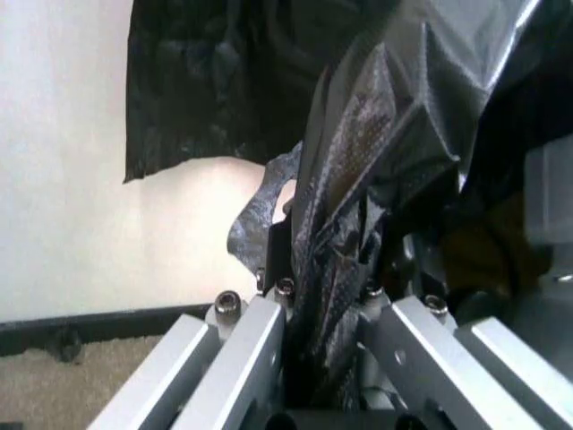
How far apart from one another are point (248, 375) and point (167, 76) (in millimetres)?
320

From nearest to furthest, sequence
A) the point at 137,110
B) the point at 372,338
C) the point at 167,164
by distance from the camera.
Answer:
the point at 372,338 < the point at 137,110 < the point at 167,164

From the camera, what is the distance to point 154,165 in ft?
1.204

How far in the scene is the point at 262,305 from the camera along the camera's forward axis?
8.5 cm

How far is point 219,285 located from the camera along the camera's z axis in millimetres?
580

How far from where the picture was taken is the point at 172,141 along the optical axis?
0.376 metres

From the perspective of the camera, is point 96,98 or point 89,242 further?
point 89,242

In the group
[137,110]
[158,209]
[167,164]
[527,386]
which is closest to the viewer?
[527,386]

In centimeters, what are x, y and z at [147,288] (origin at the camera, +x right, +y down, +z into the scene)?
(-24.9, 9.7, 52.6)

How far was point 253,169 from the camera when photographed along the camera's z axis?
491 mm

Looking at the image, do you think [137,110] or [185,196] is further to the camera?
[185,196]

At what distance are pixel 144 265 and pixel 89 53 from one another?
0.263 meters

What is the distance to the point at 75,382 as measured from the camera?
47.7 centimetres

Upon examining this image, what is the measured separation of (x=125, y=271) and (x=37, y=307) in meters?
0.139

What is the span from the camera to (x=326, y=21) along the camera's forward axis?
371mm

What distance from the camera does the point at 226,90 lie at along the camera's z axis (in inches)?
15.55

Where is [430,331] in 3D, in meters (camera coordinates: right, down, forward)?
(0.037, 0.021, 0.073)

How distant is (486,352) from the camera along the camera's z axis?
7.1 centimetres

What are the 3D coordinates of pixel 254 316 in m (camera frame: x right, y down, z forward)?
(-0.008, 0.021, 0.082)

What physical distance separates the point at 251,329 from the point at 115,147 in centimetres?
40.2

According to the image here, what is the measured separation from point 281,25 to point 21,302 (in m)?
0.506

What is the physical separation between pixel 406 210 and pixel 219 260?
489mm

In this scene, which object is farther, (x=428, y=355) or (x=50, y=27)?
(x=50, y=27)
